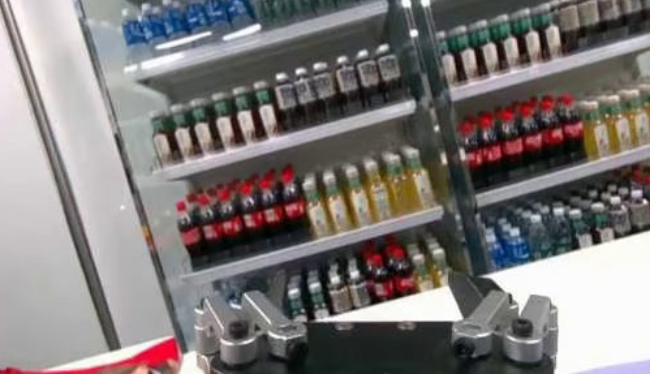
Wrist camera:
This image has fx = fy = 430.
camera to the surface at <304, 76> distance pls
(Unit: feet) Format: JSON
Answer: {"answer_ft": 4.7}
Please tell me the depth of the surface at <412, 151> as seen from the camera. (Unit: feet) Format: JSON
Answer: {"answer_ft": 4.7}
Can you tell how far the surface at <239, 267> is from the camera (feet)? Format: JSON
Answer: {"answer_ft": 4.7}
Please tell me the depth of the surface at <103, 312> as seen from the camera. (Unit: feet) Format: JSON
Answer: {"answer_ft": 7.0}
